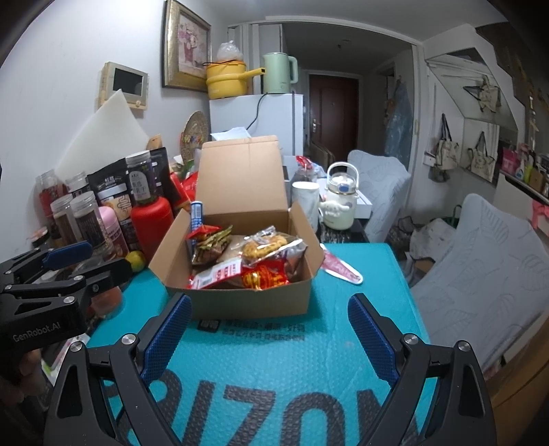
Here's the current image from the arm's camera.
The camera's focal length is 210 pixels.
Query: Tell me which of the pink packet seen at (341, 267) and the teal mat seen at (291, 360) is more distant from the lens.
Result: The pink packet is the more distant one.
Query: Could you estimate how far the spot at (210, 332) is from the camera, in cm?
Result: 31.7 cm or so.
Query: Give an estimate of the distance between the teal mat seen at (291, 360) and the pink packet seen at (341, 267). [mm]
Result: Straight line: 234 mm.
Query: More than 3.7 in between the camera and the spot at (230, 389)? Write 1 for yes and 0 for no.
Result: 1
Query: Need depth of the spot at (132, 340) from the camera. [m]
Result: Close to 0.068 m.
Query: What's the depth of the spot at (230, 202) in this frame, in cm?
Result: Roughly 49.8 cm.
